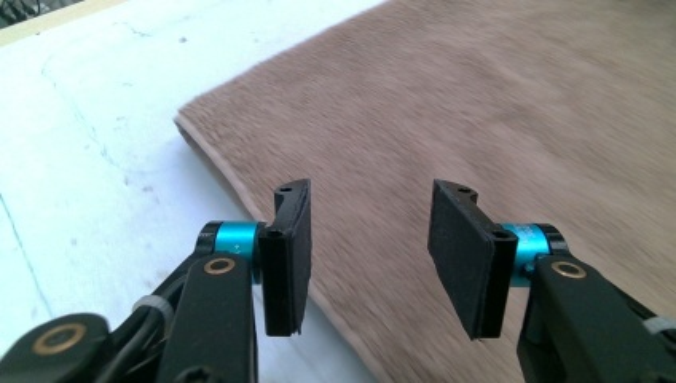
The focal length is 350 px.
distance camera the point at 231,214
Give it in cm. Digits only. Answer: 17.3
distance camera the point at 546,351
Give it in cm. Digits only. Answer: 6.8
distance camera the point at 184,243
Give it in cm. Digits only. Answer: 16.5
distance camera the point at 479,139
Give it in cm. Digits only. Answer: 19.4
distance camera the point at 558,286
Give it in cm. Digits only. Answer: 6.3
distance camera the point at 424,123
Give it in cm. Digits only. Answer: 20.1
